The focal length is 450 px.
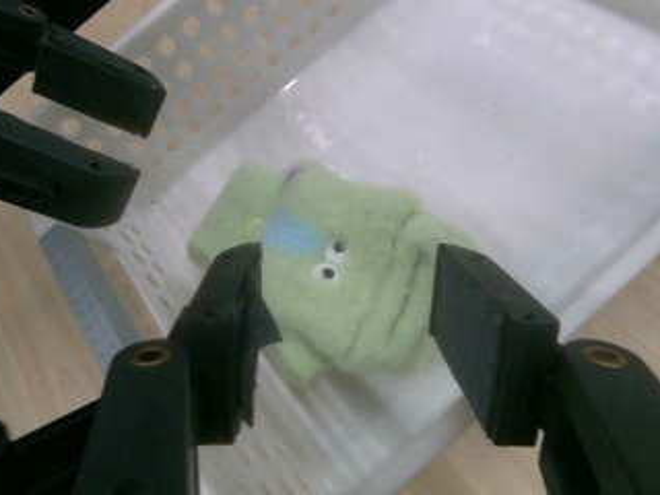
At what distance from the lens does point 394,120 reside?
0.243m

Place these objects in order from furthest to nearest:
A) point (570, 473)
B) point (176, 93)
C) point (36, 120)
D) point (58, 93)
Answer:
point (176, 93) > point (36, 120) > point (58, 93) > point (570, 473)

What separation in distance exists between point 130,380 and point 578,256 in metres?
0.190

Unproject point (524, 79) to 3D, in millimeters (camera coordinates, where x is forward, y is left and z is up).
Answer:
(233, -99, 86)

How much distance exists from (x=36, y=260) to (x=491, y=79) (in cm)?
28.7

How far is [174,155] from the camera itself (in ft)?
0.830

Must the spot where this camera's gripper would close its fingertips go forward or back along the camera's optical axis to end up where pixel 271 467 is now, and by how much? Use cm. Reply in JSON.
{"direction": "forward", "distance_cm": 5.0}

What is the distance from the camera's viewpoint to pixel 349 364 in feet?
0.529

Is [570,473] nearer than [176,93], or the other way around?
[570,473]

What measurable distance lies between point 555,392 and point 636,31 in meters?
0.234

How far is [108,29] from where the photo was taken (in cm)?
33.5

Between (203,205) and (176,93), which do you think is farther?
(203,205)

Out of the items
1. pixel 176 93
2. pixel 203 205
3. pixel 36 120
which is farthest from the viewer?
pixel 203 205

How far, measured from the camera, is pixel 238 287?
0.264 ft

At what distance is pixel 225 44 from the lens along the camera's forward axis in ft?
0.761

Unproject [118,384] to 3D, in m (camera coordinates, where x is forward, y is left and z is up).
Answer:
(0.060, 0.029, -0.019)

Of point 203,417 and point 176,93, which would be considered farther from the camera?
point 176,93

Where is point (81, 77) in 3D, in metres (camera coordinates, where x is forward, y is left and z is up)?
(0.147, 0.084, 0.058)

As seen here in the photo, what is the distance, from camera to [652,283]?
18.5 centimetres

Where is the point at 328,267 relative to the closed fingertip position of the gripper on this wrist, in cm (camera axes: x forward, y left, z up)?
(6.1, 0.3, -0.1)

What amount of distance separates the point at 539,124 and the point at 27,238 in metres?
0.306

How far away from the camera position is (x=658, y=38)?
0.223m

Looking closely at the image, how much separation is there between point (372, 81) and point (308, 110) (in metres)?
0.040

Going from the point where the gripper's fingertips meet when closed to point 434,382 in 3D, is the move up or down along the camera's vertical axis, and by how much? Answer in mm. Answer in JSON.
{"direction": "down", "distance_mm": 50}

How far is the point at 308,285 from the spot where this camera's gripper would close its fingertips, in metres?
0.059

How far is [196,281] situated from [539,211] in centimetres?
17.0

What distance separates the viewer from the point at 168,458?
49 mm
